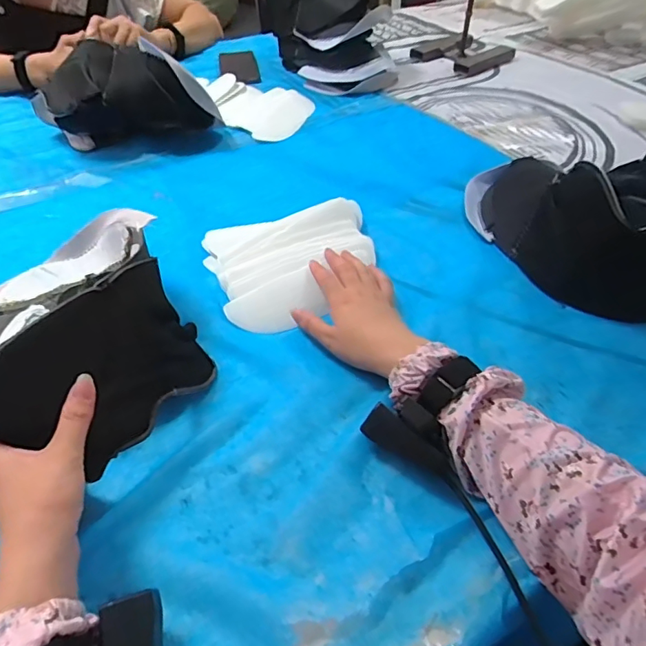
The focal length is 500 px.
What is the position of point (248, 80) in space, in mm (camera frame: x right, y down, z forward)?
(-147, -475, 974)

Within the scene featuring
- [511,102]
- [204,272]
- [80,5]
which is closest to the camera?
[204,272]

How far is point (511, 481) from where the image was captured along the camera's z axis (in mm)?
352

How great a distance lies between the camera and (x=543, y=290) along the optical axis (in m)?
0.54

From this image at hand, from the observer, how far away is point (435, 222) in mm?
636

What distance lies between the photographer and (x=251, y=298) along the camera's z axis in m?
0.52

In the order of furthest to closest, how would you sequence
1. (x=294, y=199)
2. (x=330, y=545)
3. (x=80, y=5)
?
(x=80, y=5) → (x=294, y=199) → (x=330, y=545)

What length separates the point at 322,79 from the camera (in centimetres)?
92.3

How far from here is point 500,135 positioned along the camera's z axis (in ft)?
2.57

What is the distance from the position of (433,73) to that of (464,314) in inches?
25.15

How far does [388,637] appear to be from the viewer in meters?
0.32

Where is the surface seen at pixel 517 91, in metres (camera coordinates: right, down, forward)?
(0.340, -0.406, 0.867)

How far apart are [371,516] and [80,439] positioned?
0.22 m

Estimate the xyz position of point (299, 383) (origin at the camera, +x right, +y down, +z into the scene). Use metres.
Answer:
(-0.022, 0.056, 0.458)

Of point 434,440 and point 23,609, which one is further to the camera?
point 434,440

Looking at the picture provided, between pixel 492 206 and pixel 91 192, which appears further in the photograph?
pixel 91 192

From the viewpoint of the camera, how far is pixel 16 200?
26.85 inches

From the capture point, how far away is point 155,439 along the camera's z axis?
422 mm

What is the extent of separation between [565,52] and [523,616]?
102.9 cm

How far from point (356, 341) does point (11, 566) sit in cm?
29.4

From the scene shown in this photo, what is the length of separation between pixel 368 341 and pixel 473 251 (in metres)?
0.23

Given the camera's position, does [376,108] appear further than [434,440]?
Yes

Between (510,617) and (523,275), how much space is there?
0.35 metres
